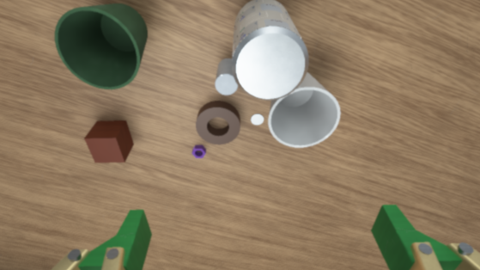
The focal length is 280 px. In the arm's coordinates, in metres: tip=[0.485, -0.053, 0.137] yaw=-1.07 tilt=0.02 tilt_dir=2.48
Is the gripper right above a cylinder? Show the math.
Cylinder: pixel (225, 78)
Spot straight below the gripper: (251, 84)
Gap right in the picture ≈ -0.028 m
Gap up in the picture ≈ -0.027 m (measured in the arm's xy plane; from this camera angle, the point appears above the landing spot)
Picture right, in the arm's axes = (cos(yaw), sin(yaw)) = (cos(-1.07), sin(-1.07)) = (0.480, -0.877)
Picture up, in the arm's axes = (-sin(yaw), cos(yaw)) = (0.877, 0.480)
Move = gap right × picture right + gap up × picture up = -0.028 × (0.480, -0.877) + (-0.027) × (0.877, 0.480) = (-0.037, 0.012) m
Target = tip + move = (0.485, -0.053) + (-0.037, 0.012) = (0.448, -0.041) m
Distance to move = √((-0.037)² + 0.012²) = 0.039 m
Lined up (within 0.02 m)? 0.039 ≥ 0.02, so no
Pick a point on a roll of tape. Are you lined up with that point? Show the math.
Roll of tape: pixel (216, 133)
Spot straight below the gripper: (251, 84)
Gap right in the picture ≈ -0.048 m
Gap up in the picture ≈ -0.129 m
Picture right, in the arm's axes = (cos(yaw), sin(yaw)) = (cos(-1.07), sin(-1.07)) = (0.480, -0.877)
Picture up, in the arm's axes = (-sin(yaw), cos(yaw)) = (0.877, 0.480)
Move = gap right × picture right + gap up × picture up = -0.048 × (0.480, -0.877) + (-0.129) × (0.877, 0.480) = (-0.136, -0.020) m
Target = tip + move = (0.485, -0.053) + (-0.136, -0.020) = (0.349, -0.073) m
Distance to move = √((-0.136)² + (-0.020)²) = 0.137 m
Lined up (within 0.02 m)? 0.137 ≥ 0.02, so no
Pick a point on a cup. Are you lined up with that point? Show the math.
Cup: pixel (304, 115)
Spot straight below the gripper: (251, 84)
Gap right in the picture ≈ 0.074 m
Gap up in the picture ≈ -0.093 m
Picture right, in the arm's axes = (cos(yaw), sin(yaw)) = (cos(-1.07), sin(-1.07)) = (0.480, -0.877)
Picture up, in the arm's axes = (-sin(yaw), cos(yaw)) = (0.877, 0.480)
Move = gap right × picture right + gap up × picture up = 0.074 × (0.480, -0.877) + (-0.093) × (0.877, 0.480) = (-0.046, -0.110) m
Target = tip + move = (0.485, -0.053) + (-0.046, -0.110) = (0.439, -0.163) m
Distance to move = √((-0.046)² + (-0.110)²) = 0.119 m
Lined up (within 0.02 m)? 0.119 ≥ 0.02, so no
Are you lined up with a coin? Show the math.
Coin: pixel (257, 119)
Spot straight below the gripper: (251, 84)
Gap right in the picture ≈ 0.011 m
Gap up in the picture ≈ -0.112 m
Picture right, in the arm's axes = (cos(yaw), sin(yaw)) = (cos(-1.07), sin(-1.07)) = (0.480, -0.877)
Picture up, in the arm's axes = (-sin(yaw), cos(yaw)) = (0.877, 0.480)
Move = gap right × picture right + gap up × picture up = 0.011 × (0.480, -0.877) + (-0.112) × (0.877, 0.480) = (-0.093, -0.063) m
Target = tip + move = (0.485, -0.053) + (-0.093, -0.063) = (0.392, -0.116) m
Distance to move = √((-0.093)² + (-0.063)²) = 0.112 m
Lined up (within 0.02 m)? 0.112 ≥ 0.02, so no
